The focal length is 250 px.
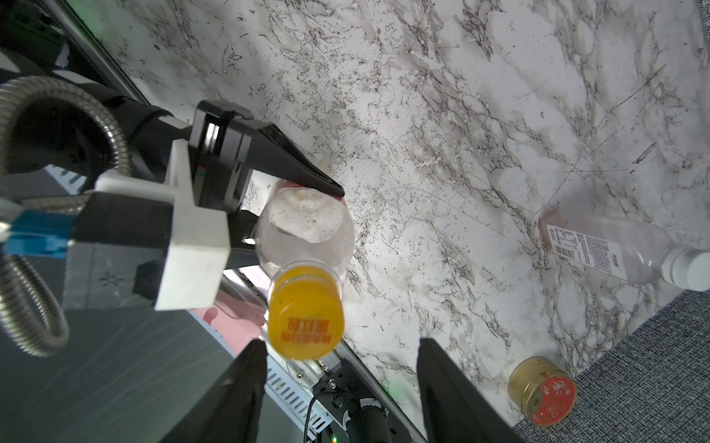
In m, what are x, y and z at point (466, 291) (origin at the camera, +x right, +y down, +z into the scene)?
(0.191, 0.113, 0.392)

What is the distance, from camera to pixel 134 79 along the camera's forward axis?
272mm

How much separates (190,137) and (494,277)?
43.4 centimetres

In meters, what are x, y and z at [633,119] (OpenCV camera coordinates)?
(0.441, -0.137, 0.379)

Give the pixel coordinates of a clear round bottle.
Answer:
(307, 229)

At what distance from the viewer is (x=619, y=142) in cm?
38.3

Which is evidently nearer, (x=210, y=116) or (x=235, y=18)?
(x=210, y=116)

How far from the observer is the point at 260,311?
1.061 ft

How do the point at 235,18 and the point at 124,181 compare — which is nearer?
the point at 124,181

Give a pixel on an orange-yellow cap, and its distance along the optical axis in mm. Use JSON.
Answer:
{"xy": [306, 314], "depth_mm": 99}

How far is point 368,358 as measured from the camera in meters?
0.386

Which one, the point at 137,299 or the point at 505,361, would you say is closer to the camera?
the point at 137,299

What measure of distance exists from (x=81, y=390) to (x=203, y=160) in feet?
1.301

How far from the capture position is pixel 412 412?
42.2 centimetres

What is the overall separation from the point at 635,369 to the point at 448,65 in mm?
640

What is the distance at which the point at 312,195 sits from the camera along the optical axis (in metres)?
0.164

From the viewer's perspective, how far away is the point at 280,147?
162 millimetres

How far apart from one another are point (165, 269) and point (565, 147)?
49.9cm

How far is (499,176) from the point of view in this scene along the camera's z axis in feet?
1.192
